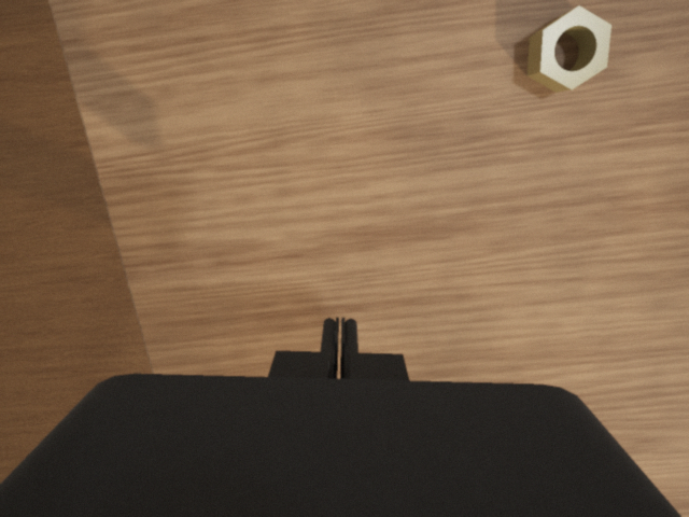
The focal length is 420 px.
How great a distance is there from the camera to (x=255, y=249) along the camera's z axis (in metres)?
0.20

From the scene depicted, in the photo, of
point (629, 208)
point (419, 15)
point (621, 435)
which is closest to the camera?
point (419, 15)

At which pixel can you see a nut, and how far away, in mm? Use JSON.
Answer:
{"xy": [587, 41], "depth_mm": 167}

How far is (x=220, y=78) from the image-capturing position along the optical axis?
18.1 centimetres

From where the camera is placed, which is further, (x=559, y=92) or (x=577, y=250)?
(x=577, y=250)

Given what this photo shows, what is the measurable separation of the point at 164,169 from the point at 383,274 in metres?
0.11

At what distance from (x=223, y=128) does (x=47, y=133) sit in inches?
44.70

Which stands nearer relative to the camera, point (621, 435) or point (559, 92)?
point (559, 92)

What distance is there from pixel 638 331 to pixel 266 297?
0.19m

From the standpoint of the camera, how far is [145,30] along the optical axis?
0.18 metres

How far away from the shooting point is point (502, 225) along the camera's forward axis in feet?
0.65

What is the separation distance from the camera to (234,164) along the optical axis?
7.54 inches

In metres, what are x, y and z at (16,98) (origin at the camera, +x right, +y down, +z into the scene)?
(-0.806, -0.393, 1.027)

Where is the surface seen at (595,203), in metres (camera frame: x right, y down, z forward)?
(0.116, -0.026, 0.193)

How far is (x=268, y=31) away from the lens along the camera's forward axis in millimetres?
175

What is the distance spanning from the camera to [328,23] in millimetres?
174

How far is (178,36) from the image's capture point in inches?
6.94

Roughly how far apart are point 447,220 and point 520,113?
0.06 metres
